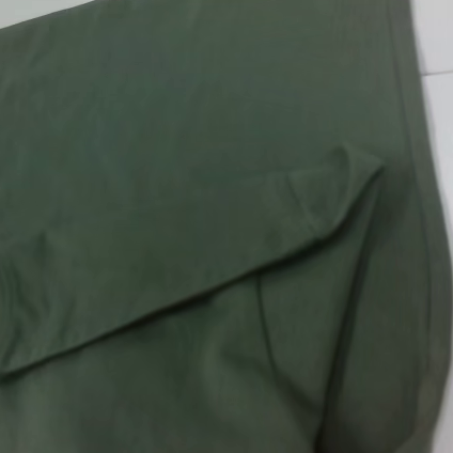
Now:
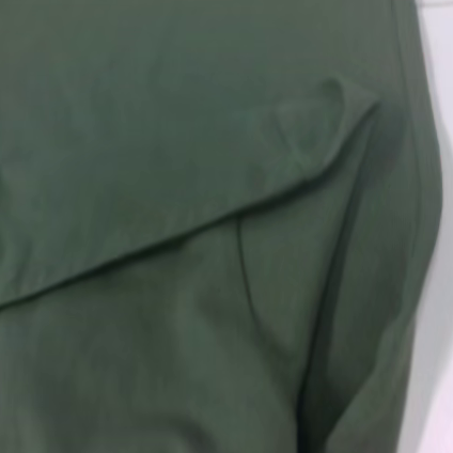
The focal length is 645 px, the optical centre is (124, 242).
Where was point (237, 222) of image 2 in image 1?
[257, 279]
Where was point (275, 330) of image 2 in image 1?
[292, 379]
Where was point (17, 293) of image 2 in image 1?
[62, 346]
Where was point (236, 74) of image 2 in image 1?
[255, 141]
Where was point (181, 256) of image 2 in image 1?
[207, 311]
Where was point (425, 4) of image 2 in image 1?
[428, 73]
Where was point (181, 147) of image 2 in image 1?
[206, 210]
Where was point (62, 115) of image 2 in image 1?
[99, 182]
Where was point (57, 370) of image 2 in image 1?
[98, 416]
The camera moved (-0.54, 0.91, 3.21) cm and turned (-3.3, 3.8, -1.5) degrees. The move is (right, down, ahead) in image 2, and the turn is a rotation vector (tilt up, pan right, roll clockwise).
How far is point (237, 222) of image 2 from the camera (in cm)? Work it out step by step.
In image 1: (257, 279)
Lens distortion: small
Corrected for the turn = (257, 279) rotated by (3.3, -3.8, 1.5) degrees = (212, 244)
Disparity in x = 212 - 237 = -25 px
Pixels from centre = 212 - 124 = 88 px
Depth = (focal length * move right - pixels from centre * move ahead) / disparity = (645 * (-0.54) - 88 * 3.21) / (-25) = (-348.3 - 282.48) / (-25) = -630.78 / (-25) = 25.2 cm
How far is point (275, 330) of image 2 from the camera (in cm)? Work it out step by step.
In image 1: (292, 379)
Lens distortion: small
Corrected for the turn = (292, 379) rotated by (3.3, -3.8, 1.5) degrees = (242, 343)
Disparity in x = 242 - 275 = -33 px
Pixels from centre = 242 - 124 = 118 px
Depth = (focal length * move right - pixels from centre * move ahead) / disparity = (645 * (-0.54) - 118 * 3.21) / (-33) = (-348.3 - 378.78) / (-33) = -727.08 / (-33) = 22.0 cm
